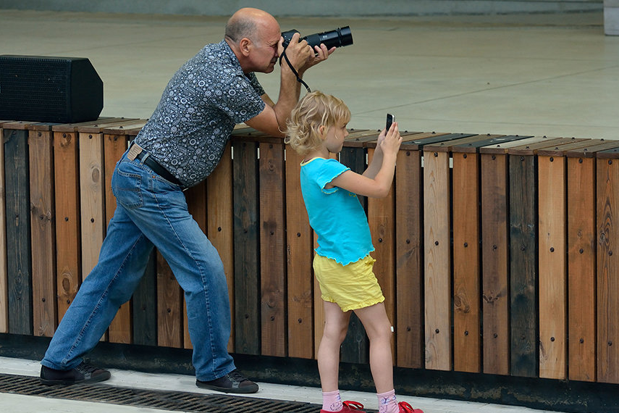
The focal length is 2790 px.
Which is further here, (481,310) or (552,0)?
(552,0)

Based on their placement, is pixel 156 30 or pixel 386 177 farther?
pixel 156 30

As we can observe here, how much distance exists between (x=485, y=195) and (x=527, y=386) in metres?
0.84

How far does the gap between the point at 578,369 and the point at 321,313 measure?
131 cm

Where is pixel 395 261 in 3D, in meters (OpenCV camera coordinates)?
(0.36, 0.23, 11.68)

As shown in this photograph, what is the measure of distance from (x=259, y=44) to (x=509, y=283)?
1430 millimetres

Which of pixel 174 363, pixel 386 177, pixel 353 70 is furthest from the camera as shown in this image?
pixel 353 70

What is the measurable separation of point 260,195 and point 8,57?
69.5 inches

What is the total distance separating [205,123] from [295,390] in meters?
1.30

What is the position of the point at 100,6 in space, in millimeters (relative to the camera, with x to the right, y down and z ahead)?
(-3314, -3182, 44476)

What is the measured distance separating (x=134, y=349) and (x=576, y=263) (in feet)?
8.80

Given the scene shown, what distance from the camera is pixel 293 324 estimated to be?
12.1 m

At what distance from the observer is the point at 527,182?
36.3ft

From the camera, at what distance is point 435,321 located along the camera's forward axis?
11585 mm

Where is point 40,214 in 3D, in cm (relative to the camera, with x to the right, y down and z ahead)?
(-124, 4, 1287)

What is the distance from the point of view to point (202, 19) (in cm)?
4167

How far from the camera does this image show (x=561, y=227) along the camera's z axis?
433 inches

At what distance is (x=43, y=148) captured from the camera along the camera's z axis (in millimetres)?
12737

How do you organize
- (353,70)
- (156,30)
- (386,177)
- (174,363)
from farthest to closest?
(156,30)
(353,70)
(174,363)
(386,177)

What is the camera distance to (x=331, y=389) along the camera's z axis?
11.0 metres

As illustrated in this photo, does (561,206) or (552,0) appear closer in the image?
(561,206)

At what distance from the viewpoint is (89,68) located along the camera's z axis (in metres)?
13.1

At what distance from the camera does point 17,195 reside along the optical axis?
509 inches
